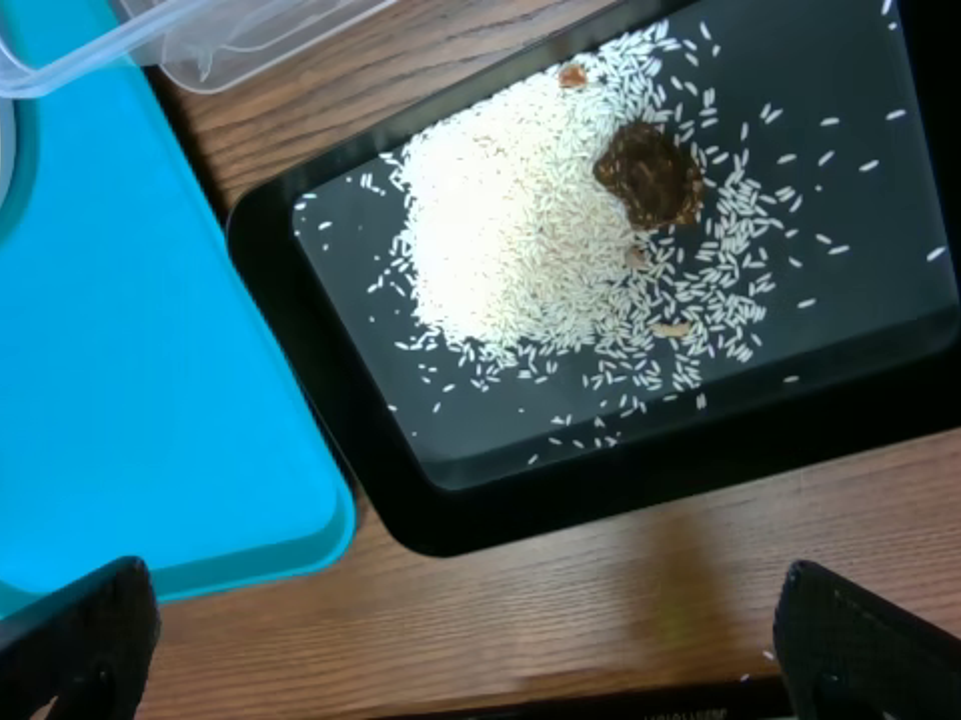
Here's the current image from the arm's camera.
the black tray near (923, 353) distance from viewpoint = 10.5 in
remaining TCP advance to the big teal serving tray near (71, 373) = 9.5 in
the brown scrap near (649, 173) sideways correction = 2.7 in right
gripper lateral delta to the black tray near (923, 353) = 7.5 in right
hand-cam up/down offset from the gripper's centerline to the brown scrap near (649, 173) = 1.3 in up
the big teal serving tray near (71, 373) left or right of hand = left
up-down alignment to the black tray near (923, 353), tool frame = 1.5 in down
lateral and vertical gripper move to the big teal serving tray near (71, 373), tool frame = 8.4 in left, 3.2 in down
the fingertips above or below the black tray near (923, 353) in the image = below
